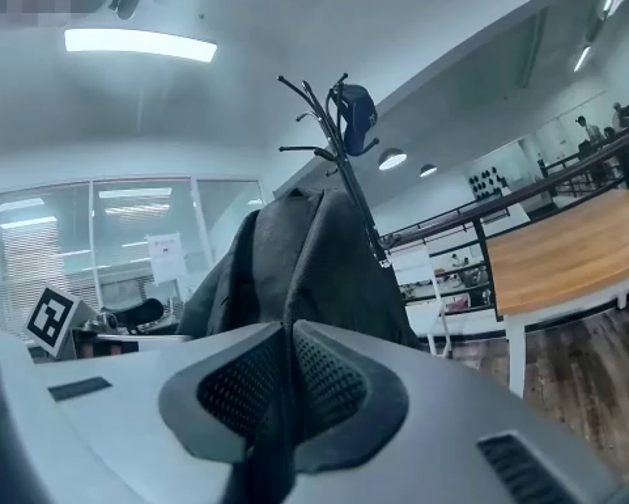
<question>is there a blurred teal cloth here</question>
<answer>No</answer>
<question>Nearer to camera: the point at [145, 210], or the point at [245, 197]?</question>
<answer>The point at [145, 210]</answer>
